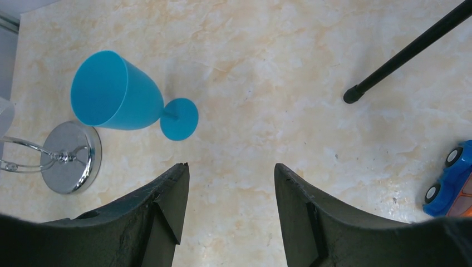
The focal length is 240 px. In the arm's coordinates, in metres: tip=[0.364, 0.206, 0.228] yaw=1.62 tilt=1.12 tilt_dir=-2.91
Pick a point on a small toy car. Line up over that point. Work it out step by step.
Small toy car: pixel (448, 197)
Spot straight below the gripper: (284, 179)
Error right in the picture ≈ 0.177 m
Error up in the picture ≈ -0.022 m
Picture right, in the arm's axes = (cos(yaw), sin(yaw)) = (cos(1.62), sin(1.62)) = (-0.049, 0.999)
Picture up, in the arm's axes = (-sin(yaw), cos(yaw)) = (-0.999, -0.049)
Move = error right × picture right + error up × picture up = 0.177 × (-0.049, 0.999) + (-0.022) × (-0.999, -0.049) = (0.013, 0.178) m
Target = tip + move = (0.364, 0.206) + (0.013, 0.178) = (0.377, 0.384) m
Length of the move = √(0.013² + 0.178²) = 0.178 m
Already lined up (within 0.02 m)? 0.178 ≥ 0.02, so no
